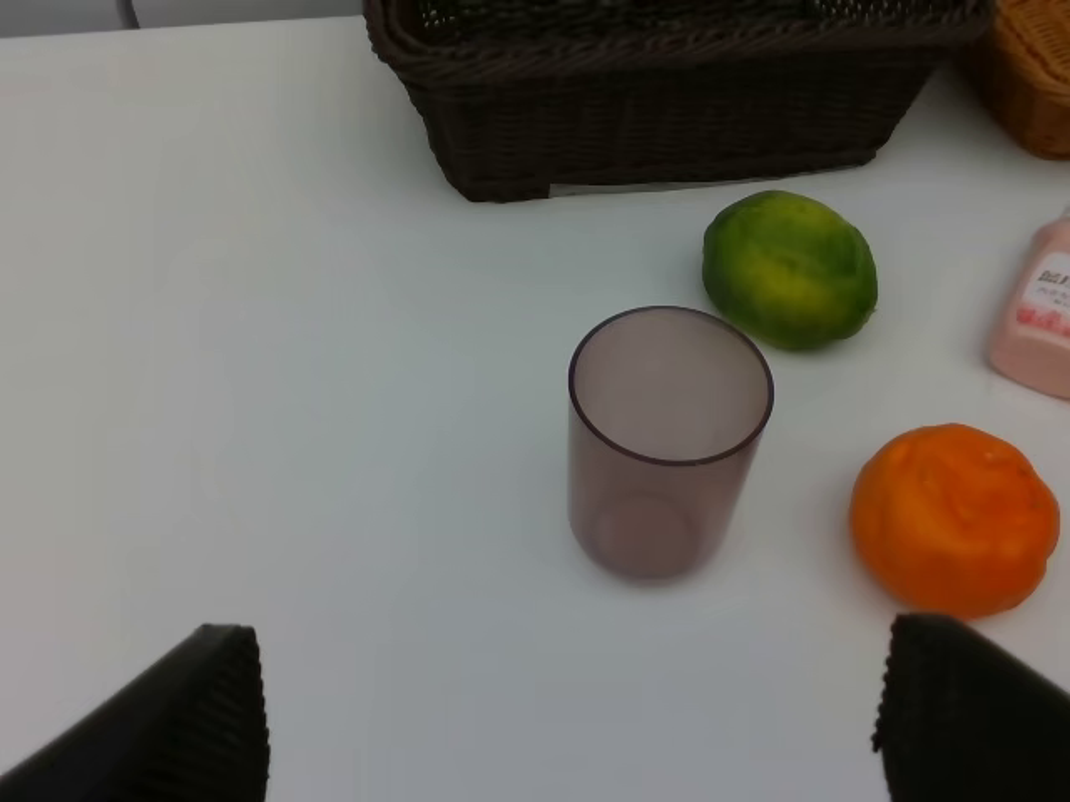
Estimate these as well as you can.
If something were placed exactly halfway between the cup and the pink bottle near (1030, 338), would it appear to the right of the cup?
A. no
B. yes
B
To centre the green fruit near (789, 271) in the next shot, should the wrist yaw left or right?
A. right
B. left
A
Imagine a barrier running down the right edge of the frame. Which would be nearer to it sideways, the pink bottle near (1030, 338) or the cup?
A. the cup
B. the pink bottle
B
Would you be wrong to say the green fruit near (789, 271) is in neither the centre nor the right of the picture?
A. no
B. yes
B
